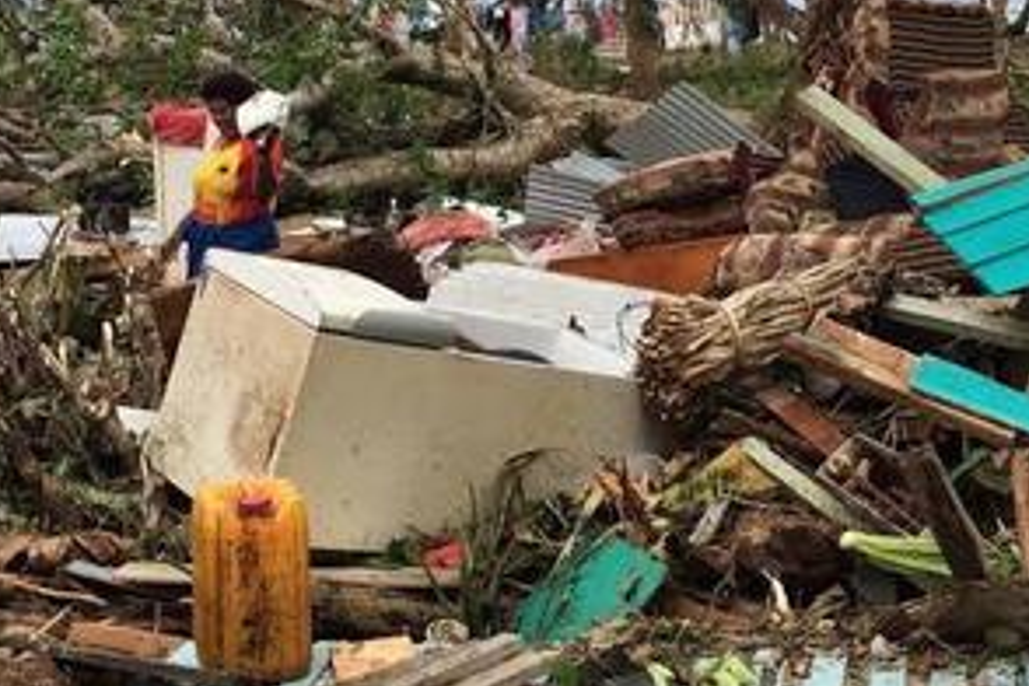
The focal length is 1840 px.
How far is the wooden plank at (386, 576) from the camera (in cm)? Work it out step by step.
Endpoints: (311, 576), (460, 580)
Actual size ≈ 40.6 cm
Apparent size = √((460 − 311)² + (580 − 576)²) = 149 px
Depth = focal length × actual size / apparent size = 1840 × 40.6 / 149 = 501.4 cm
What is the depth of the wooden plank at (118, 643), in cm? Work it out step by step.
Endpoints: (66, 628), (183, 647)
Actual size ≈ 28.8 cm
Apparent size = √((183 − 66)² + (647 − 628)²) = 119 px
Depth = focal length × actual size / apparent size = 1840 × 28.8 / 119 = 445.3 cm
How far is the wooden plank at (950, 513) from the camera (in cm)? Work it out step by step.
Endpoints: (914, 445), (977, 580)
Actual size ≈ 33.1 cm
Apparent size = √((977 − 914)² + (580 − 445)²) = 149 px
Depth = focal length × actual size / apparent size = 1840 × 33.1 / 149 = 408.8 cm
